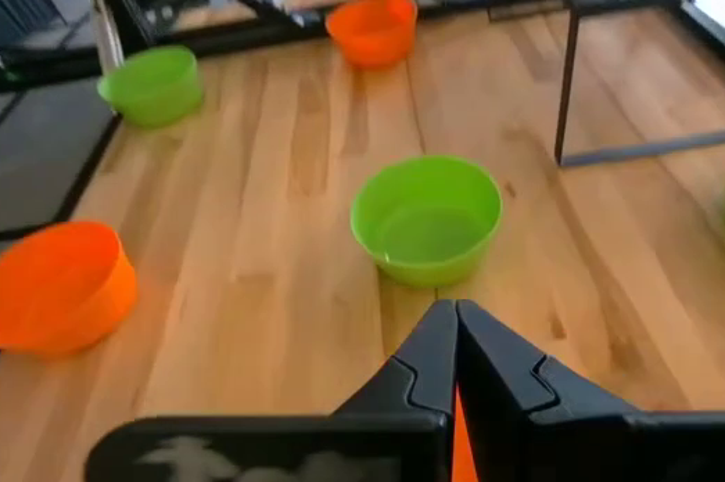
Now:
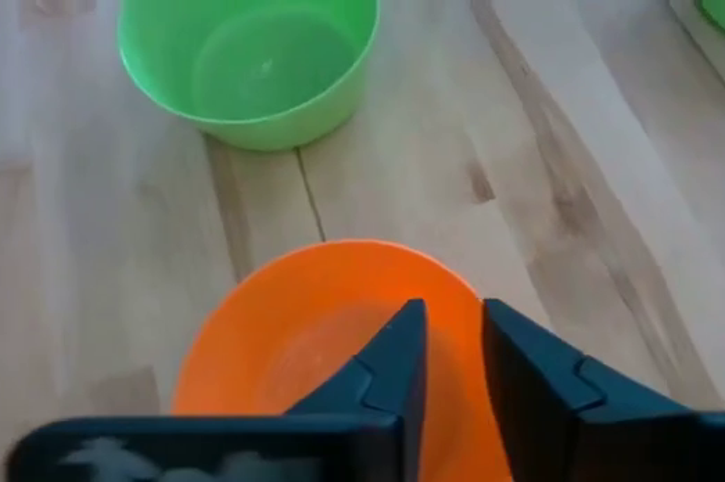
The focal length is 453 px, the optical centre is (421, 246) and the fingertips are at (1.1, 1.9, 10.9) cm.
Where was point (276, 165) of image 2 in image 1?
[420, 296]
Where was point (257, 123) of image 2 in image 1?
[412, 267]
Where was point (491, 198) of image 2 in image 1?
[564, 338]
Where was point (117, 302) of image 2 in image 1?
[308, 367]
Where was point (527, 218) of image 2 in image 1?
[589, 355]
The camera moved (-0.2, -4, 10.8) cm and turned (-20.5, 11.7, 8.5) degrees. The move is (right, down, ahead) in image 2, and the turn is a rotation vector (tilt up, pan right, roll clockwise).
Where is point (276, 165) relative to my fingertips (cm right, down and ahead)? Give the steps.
Match in image 1: (420, 296)
Lens distortion: small
Corrected for the turn = (420, 296) rotated by (20.5, -11.7, -8.5) degrees = (320, 138)
Disparity in x = 320 − 276 = 44 px
Pixels from centre = 320 − 421 = -101 px
Depth = (focal length × move right − pixels from centre × move ahead) / disparity = (453 × (-0.2) − (-101) × 10.8) / 44 = (-90.6 − (-1090.8)) / 44 = 1000.2 / 44 = 22.7 cm
Right of the camera = (x − centre x) × depth / focal length = (276 − 421) × 22.7 / 453 = -7.3 cm
Down from the camera = (y − centre y) × depth / focal length = (165 − 246) × 22.7 / 453 = -4.1 cm
From the fingertips = (right, down, depth) − fingertips = (-7.3, -4.1, 22.7) − (1.1, 1.9, 10.9) = (-8.4, -6.0, 11.8) cm
Between the fingers? no
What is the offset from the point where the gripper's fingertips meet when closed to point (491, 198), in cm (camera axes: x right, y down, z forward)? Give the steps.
Match in image 1: (564, 338)
Lens distortion: small
Corrected for the turn = (564, 338) rotated by (20.5, -11.7, -8.5) degrees = (466, 159)
Disparity in y = 159 − 198 = -39 px
Pixels from centre = 159 − 246 = -87 px
Depth = (focal length × move down − pixels from centre × move ahead) / disparity = (453 × (-4) − (-87) × 10.8) / (-39) = (-1812 − (-939.6)) / (-39) = -872.4 / (-39) = 22.4 cm
Right of the camera = (x − centre x) × depth / focal length = (491 − 421) × 22.4 / 453 = 3.5 cm
Down from the camera = (y − centre y) × depth / focal length = (198 − 246) × 22.4 / 453 = -2.4 cm
From the fingertips = (right, down, depth) − fingertips = (3.5, -2.4, 22.4) − (1.1, 1.9, 10.9) = (2.4, -4.3, 11.5) cm
Between the fingers? no
